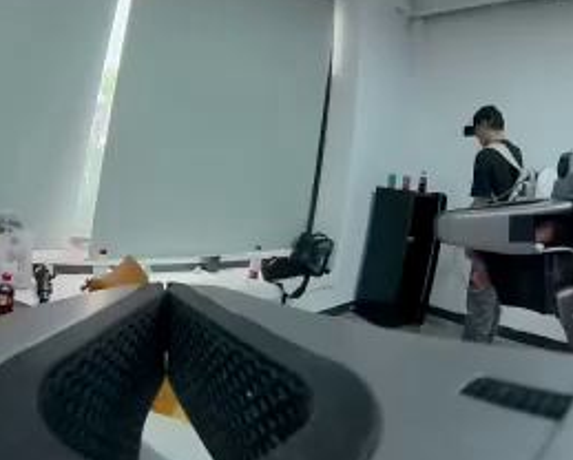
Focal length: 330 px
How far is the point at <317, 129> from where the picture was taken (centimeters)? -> 252.2 centimeters
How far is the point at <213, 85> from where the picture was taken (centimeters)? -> 171.5 centimeters
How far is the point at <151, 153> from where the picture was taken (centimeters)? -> 154.1 centimeters
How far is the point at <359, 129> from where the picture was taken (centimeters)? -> 254.7 centimeters
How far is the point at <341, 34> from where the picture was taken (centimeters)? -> 246.0 centimeters
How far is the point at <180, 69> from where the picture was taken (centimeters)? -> 152.7 centimeters
